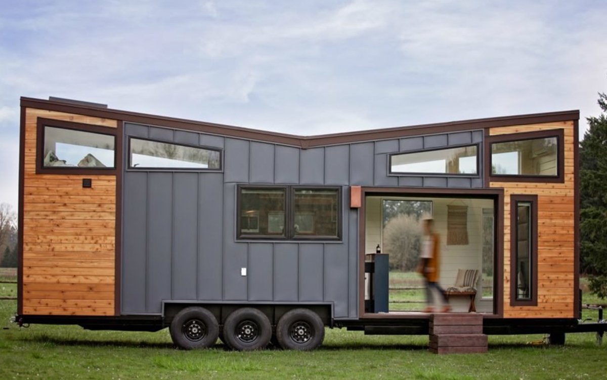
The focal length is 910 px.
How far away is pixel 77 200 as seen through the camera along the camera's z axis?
1361cm

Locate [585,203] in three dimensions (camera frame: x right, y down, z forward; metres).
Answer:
(13.01, 0.64, 41.81)

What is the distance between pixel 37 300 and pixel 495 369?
22.2 feet

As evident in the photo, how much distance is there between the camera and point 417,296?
89.4 ft

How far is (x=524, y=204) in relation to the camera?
14469 mm

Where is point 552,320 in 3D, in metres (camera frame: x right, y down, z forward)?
(3.97, 2.08, 14.48)

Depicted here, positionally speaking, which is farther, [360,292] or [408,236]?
[408,236]

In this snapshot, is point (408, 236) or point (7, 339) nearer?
point (7, 339)

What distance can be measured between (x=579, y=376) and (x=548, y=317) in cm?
329

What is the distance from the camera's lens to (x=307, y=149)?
550 inches

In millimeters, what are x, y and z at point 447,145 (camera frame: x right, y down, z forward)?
(2255, -694, 14203)

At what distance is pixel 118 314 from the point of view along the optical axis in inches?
536

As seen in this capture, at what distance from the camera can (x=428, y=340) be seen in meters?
16.7

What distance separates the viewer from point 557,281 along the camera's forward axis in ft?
47.4

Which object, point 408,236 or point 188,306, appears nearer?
point 188,306

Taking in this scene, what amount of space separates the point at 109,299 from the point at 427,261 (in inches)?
195

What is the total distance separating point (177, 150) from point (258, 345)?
10.5ft

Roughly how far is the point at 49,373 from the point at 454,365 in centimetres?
529

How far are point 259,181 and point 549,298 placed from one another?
4975 mm

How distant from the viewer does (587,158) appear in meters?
44.6

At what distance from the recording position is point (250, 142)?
13914mm
